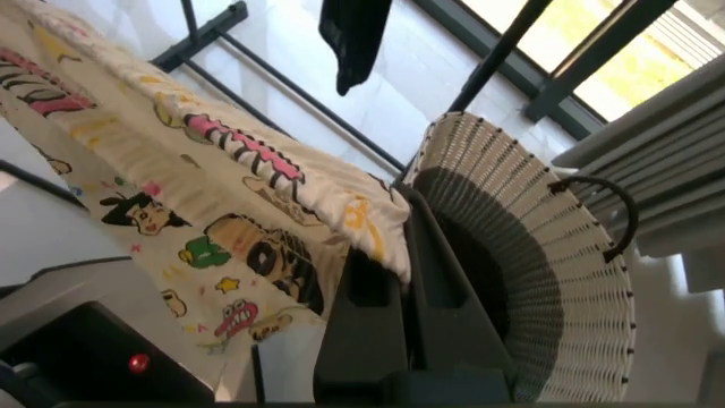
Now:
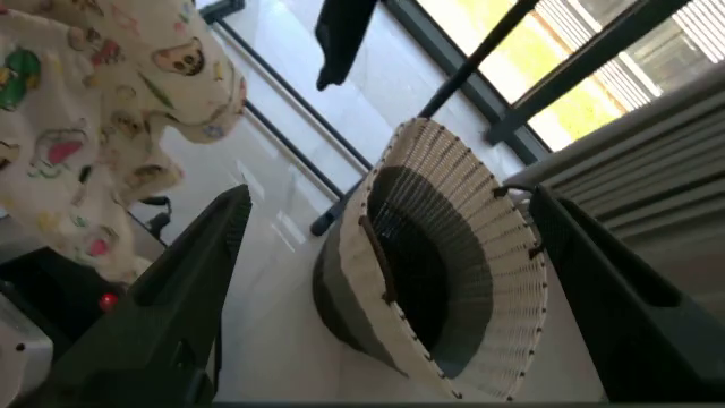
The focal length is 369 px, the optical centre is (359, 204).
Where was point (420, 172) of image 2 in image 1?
[460, 172]
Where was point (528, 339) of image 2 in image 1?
[619, 360]
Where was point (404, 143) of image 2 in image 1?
[438, 143]
